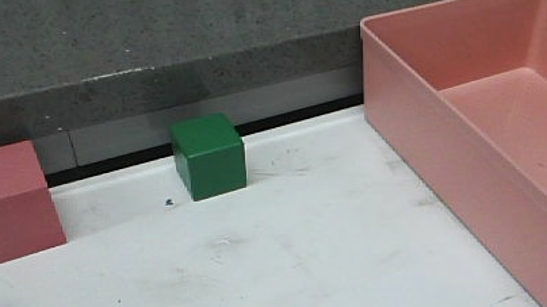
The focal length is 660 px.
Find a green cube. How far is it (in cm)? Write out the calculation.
Position in the image: (207, 144)
Edge pixels: (201, 118), (217, 193)
Span in pixels = sqrt((217 - 201)^2 + (193 - 118)^2) = 77 px
Physical span ≈ 6.5 cm
Depth = focal length * physical span / span in pixels = 660 * 6.5 / 77 = 55.7 cm
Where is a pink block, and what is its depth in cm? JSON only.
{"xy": [6, 208], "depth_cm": 47.3}
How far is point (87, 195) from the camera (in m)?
0.560
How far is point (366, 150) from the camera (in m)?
0.627
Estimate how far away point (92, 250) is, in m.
0.517
